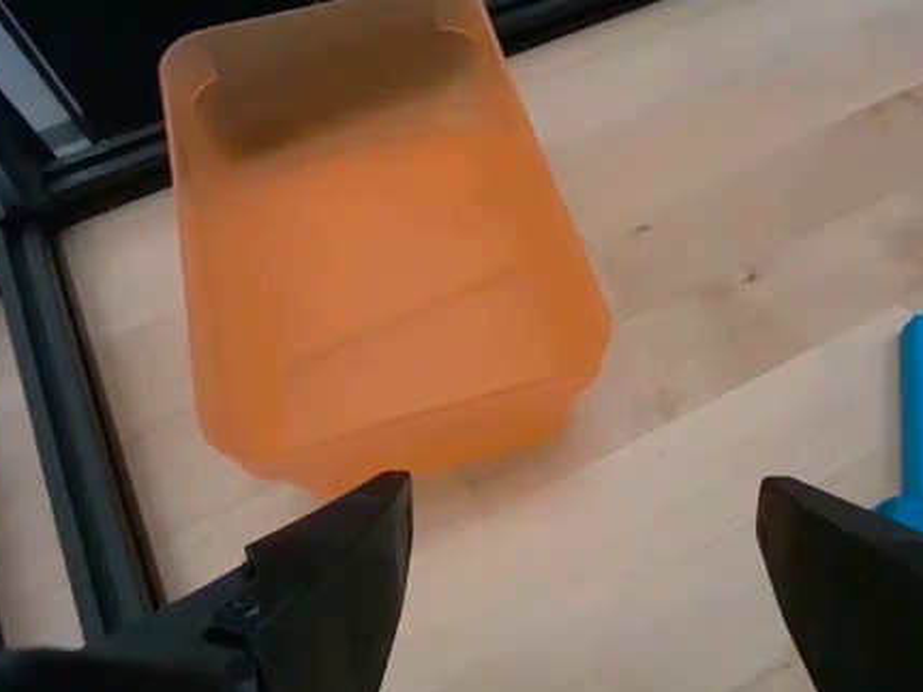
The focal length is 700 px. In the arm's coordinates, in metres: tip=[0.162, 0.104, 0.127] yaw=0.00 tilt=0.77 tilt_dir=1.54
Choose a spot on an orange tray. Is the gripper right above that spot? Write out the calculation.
Orange tray: at (375, 256)
Spot straight below the gripper: (544, 619)
Gap right in the image ~ -0.071 m
Gap up in the image ~ 0.152 m
Image right, in the arm's axes = (cos(yaw), sin(yaw)) = (cos(0.00), sin(0.00)) = (1.000, 0.000)
Image up, in the arm's axes = (-sin(yaw), cos(yaw)) = (0.000, 1.000)
Move = gap right * image right + gap up * image up = -0.071 * (1.000, 0.000) + 0.152 * (0.000, 1.000) = (-0.071, 0.152) m
Target = tip + move = (0.162, 0.104) + (-0.071, 0.152) = (0.091, 0.256) m
Length of the move = sqrt((-0.071)**2 + 0.152**2) = 0.168 m
Lined up (within 0.02 m)? 0.168 >= 0.02, so no
